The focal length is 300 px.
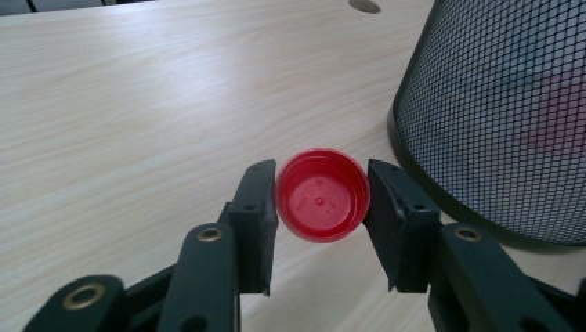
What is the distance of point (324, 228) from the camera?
0.09m

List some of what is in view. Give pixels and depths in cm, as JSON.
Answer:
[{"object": "red cap", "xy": [321, 194], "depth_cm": 9.5}]

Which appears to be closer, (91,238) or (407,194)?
(407,194)

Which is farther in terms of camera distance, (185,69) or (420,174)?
(185,69)

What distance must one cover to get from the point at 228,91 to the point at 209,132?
0.168 feet

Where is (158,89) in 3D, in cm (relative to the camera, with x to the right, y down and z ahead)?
(-11.1, -6.3, 24.6)

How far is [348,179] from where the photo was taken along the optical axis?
0.313 ft

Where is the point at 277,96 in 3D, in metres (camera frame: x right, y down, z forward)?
(-0.014, -0.062, 0.265)

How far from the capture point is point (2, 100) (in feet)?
0.69

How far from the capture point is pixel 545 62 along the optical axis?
142 mm

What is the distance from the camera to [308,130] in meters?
0.24

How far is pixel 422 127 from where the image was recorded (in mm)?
209

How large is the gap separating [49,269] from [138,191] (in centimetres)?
5.7

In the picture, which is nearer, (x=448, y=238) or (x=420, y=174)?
(x=448, y=238)

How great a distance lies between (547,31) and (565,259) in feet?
0.53

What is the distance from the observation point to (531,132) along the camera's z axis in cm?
15.7

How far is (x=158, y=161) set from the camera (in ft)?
0.66
